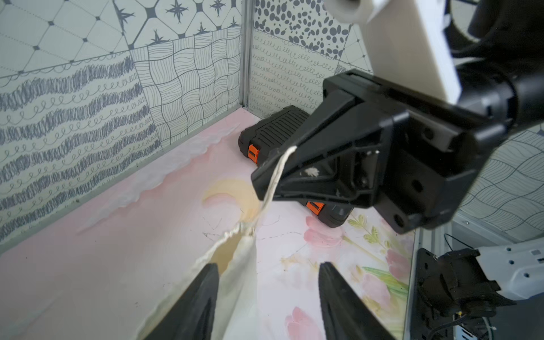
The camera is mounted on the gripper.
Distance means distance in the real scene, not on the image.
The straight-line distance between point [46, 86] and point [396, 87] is 20.8 inches.
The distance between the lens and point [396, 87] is 4.4 inches.
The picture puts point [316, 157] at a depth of 4.4 inches.
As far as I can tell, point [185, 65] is 21.5 inches from the camera.
